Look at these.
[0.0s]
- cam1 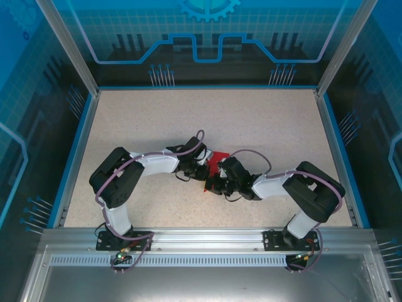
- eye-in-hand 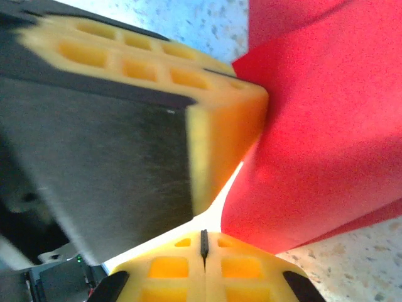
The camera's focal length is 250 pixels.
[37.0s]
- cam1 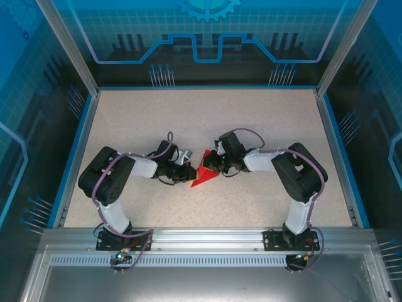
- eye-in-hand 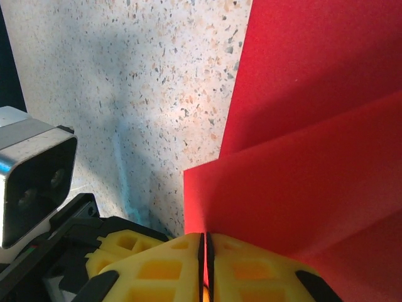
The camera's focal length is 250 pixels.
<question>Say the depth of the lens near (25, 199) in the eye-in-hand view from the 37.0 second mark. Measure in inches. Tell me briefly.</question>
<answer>Depth: 3.9 inches.</answer>
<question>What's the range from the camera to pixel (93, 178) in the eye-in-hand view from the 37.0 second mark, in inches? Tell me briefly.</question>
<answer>Somewhere near 10.0 inches.</answer>
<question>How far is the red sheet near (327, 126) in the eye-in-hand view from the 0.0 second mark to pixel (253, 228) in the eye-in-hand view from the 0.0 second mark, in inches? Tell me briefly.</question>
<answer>It's about 1.9 inches.</answer>
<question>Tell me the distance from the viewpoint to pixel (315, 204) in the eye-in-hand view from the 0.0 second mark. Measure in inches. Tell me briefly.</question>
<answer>Its depth is about 2.8 inches.</answer>
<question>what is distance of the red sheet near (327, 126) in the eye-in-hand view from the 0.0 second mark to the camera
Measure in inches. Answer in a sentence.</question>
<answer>The red sheet near (327, 126) in the eye-in-hand view from the 0.0 second mark sits about 2.5 inches away.</answer>
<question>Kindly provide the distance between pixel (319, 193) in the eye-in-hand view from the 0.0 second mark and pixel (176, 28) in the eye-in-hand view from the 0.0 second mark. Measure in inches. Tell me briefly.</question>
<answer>Around 3.6 inches.</answer>
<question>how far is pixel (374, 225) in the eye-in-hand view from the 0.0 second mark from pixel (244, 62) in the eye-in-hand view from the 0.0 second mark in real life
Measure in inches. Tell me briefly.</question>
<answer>I'd say 2.3 inches.</answer>
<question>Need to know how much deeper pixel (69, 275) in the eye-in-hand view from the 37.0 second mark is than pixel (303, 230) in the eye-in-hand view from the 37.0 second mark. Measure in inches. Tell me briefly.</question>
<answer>1.2 inches behind.</answer>
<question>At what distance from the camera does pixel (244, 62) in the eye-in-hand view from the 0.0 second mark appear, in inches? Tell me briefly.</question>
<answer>Close to 3.1 inches.</answer>
